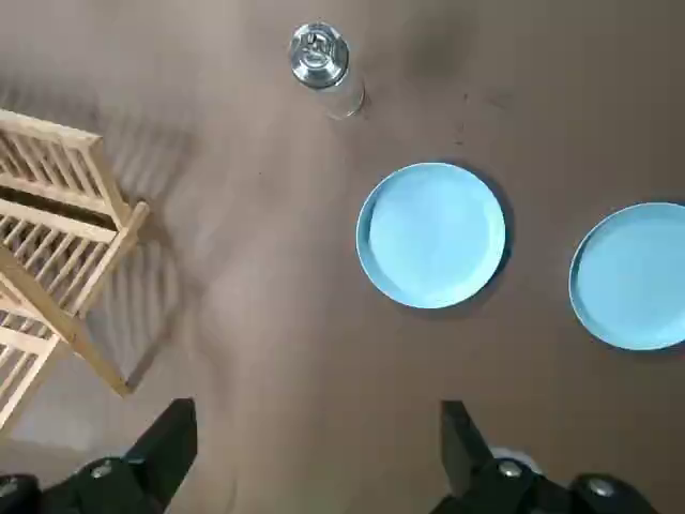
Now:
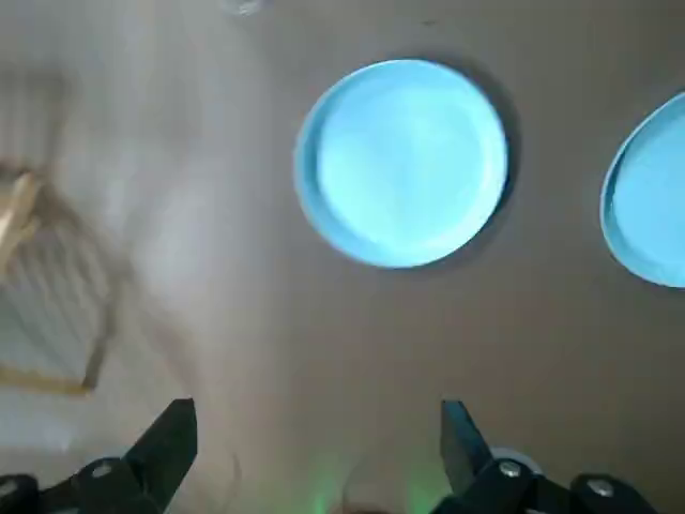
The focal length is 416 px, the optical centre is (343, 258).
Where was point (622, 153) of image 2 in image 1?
[584, 243]
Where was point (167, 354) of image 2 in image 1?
[210, 366]
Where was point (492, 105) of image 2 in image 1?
[497, 199]
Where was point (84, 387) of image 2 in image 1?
[125, 388]
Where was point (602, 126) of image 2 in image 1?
[570, 225]
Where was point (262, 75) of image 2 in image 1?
[341, 158]
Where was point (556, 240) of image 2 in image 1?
[536, 303]
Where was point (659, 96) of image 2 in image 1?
[606, 211]
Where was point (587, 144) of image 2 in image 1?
[560, 235]
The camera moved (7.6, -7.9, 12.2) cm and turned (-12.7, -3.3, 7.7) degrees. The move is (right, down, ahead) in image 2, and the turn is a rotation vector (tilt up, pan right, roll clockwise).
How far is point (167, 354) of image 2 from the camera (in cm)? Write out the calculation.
Match in image 1: (210, 366)
Lens distortion: small
With the camera's turn undone = (210, 366) rotated by (12.7, 3.3, -7.7) degrees = (249, 285)
Disparity in x = 249 - 167 = 82 px
Pixels from centre = 249 - 343 = -94 px
Depth = (focal length * move right - pixels from centre * move ahead) / disparity = (416 * 7.6 - (-94) * 12.2) / 82 = (3161.6 - (-1146.8)) / 82 = 4308.4 / 82 = 52.5 cm
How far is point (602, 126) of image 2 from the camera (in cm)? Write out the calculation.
Match in image 1: (570, 225)
Lens distortion: small
With the camera's turn undone = (570, 225) rotated by (12.7, 3.3, -7.7) degrees = (602, 91)
Disparity in y = 91 - 126 = -35 px
Pixels from centre = 91 - 258 = -167 px
Depth = (focal length * move down - pixels from centre * move ahead) / disparity = (416 * (-7.9) - (-167) * 12.2) / (-35) = (-3286.4 - (-2037.4)) / (-35) = -1249 / (-35) = 35.7 cm
